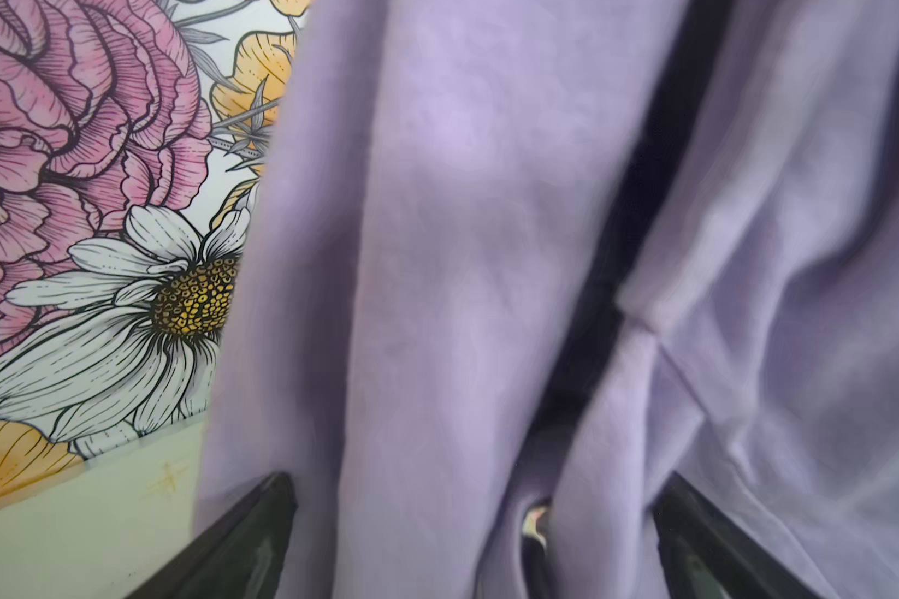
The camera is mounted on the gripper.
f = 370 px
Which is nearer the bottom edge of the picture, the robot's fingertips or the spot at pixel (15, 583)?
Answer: The spot at pixel (15, 583).
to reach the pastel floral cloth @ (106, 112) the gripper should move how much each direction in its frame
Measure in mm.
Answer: 285 millimeters to the left, 72 millimeters up, 258 millimeters forward.
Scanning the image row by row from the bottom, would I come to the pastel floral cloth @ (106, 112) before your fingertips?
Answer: No.
